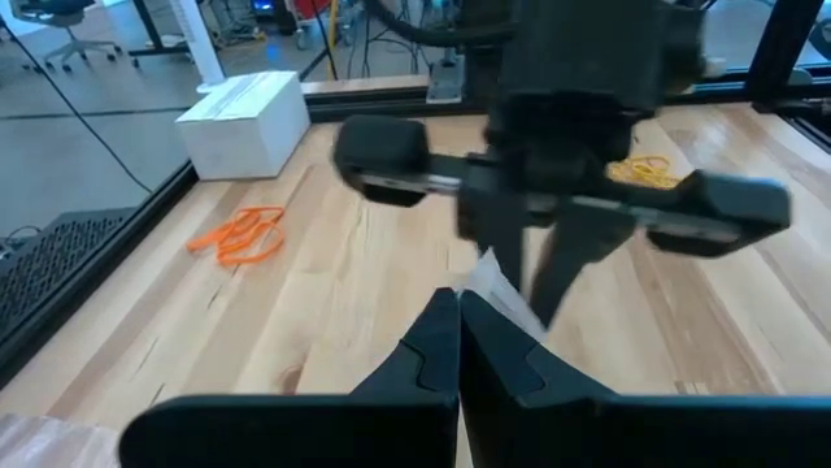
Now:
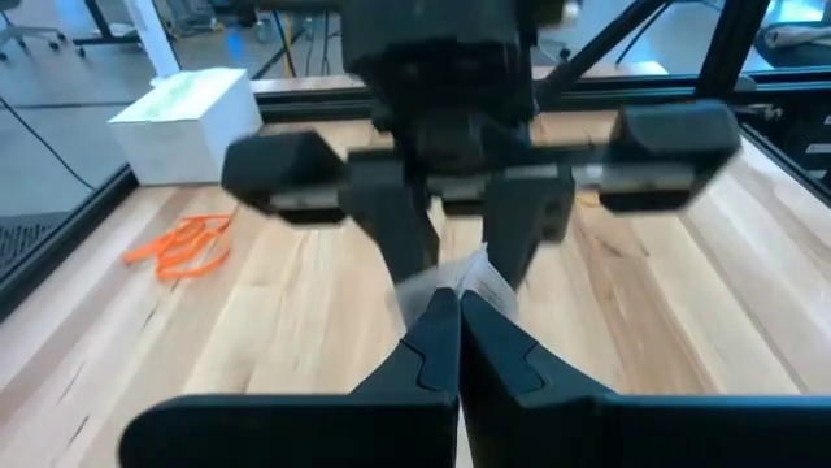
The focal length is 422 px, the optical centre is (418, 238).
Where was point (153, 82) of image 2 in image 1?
[200, 89]
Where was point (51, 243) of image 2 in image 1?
[125, 232]
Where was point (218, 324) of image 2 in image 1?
[276, 306]
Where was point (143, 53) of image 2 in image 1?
[191, 63]
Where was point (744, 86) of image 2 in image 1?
[799, 80]
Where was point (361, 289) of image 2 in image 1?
[409, 276]
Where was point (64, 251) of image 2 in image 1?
[136, 239]
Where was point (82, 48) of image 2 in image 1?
[136, 59]
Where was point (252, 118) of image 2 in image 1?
[303, 118]
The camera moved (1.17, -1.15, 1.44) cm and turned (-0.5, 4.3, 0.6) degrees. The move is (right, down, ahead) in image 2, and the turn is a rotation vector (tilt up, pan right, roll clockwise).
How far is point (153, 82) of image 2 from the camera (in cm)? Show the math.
In image 1: (200, 89)
Lens distortion: small
Corrected for the turn = (200, 89) rotated by (0.5, -4.3, -0.6) degrees = (156, 81)
Shift in x = 156 - 153 = 3 px, too small to triangulate
Depth ≈ 288.1 cm
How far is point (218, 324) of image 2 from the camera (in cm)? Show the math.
In image 1: (276, 306)
Lens distortion: small
Corrected for the turn = (276, 306) rotated by (0.5, -4.3, -0.6) degrees = (241, 306)
Shift in x = 241 - 218 = 23 px
Pixels from centre = 241 - 418 = -177 px
Depth = (focal length * move right - pixels from centre * move ahead) / shift = (422 * 1.17 - (-177) * 1.44) / 23 = (493.74 - (-254.88)) / 23 = 748.62 / 23 = 32.5 cm
